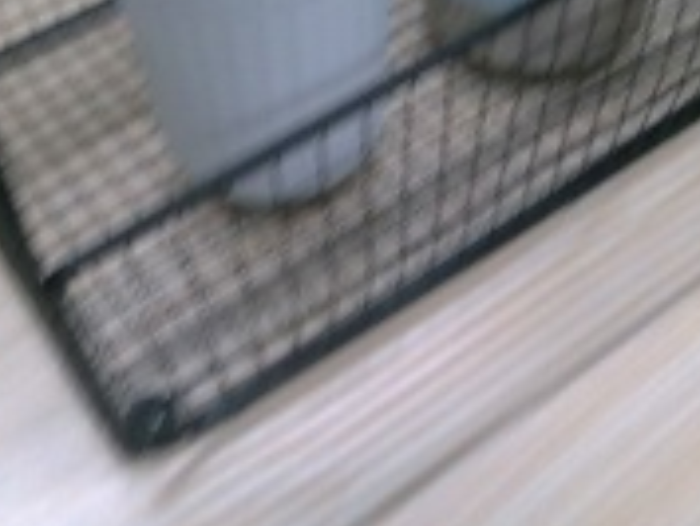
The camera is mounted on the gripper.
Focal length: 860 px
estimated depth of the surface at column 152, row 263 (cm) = 29.8
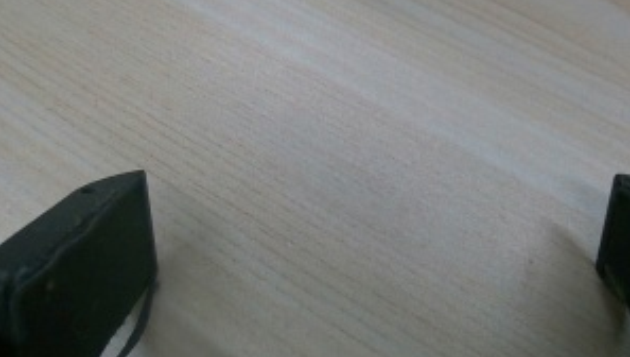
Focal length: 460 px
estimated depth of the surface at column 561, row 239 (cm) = 10.0
